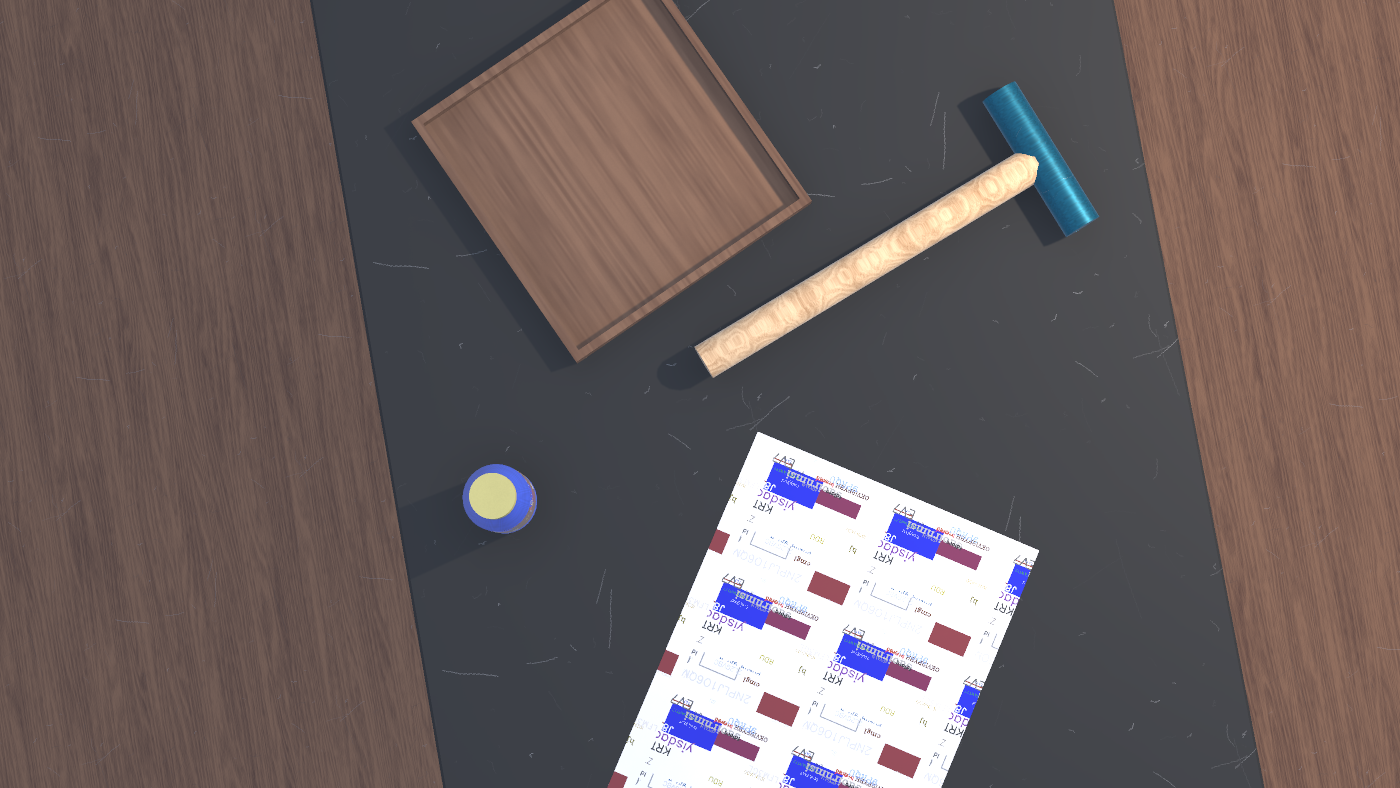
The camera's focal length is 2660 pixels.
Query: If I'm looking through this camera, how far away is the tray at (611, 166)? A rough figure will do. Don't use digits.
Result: six feet
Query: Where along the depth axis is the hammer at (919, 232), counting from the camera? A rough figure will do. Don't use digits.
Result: six feet
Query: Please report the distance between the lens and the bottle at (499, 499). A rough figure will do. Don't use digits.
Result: six feet
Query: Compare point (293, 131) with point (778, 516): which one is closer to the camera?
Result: point (778, 516)
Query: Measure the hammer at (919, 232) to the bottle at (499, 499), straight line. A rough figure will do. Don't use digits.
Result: one foot
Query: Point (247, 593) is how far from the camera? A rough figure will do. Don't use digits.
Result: eight feet
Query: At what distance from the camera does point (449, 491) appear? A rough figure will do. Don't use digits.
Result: six feet
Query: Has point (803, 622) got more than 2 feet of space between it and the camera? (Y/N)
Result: Y
